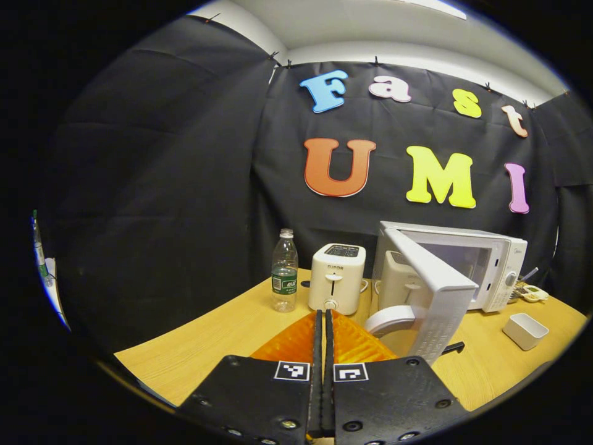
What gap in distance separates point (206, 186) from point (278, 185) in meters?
0.309

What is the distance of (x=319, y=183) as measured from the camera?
0.803 meters

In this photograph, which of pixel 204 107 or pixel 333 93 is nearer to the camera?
pixel 204 107

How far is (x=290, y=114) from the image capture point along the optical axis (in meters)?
0.829

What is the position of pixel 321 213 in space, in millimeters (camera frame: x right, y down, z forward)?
(102, -42, 803)

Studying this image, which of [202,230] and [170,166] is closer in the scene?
[170,166]

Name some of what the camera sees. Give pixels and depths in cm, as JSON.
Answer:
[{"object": "microwave", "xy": [482, 266], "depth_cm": 32.1}, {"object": "table", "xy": [216, 340], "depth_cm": 28.7}]

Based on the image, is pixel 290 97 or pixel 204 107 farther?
pixel 290 97

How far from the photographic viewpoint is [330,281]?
0.409m

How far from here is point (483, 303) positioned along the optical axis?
0.302 meters

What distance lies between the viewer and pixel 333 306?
0.405m

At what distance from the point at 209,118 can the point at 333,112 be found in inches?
22.03

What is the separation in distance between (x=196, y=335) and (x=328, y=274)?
0.319 meters

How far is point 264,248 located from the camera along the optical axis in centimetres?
88.3

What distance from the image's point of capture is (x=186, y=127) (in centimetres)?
57.0

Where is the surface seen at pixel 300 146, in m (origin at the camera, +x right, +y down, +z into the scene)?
(0.007, -0.385, 0.824)

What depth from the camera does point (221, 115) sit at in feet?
2.201

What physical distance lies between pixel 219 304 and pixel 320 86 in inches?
50.99
